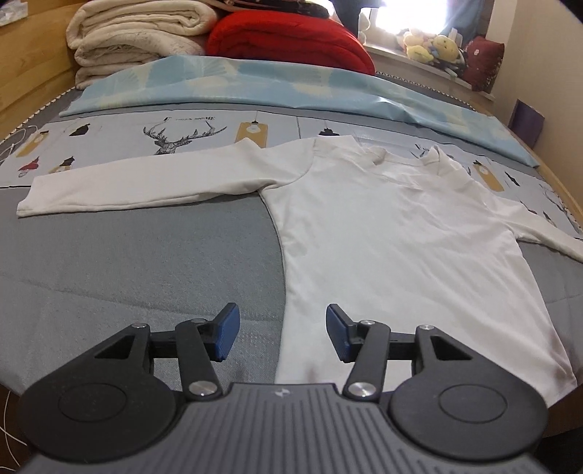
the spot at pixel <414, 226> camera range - 0.380 metres
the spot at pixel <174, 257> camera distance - 0.298 metres
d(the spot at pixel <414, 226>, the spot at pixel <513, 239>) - 0.254 metres
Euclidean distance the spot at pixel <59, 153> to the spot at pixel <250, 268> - 0.539 metres
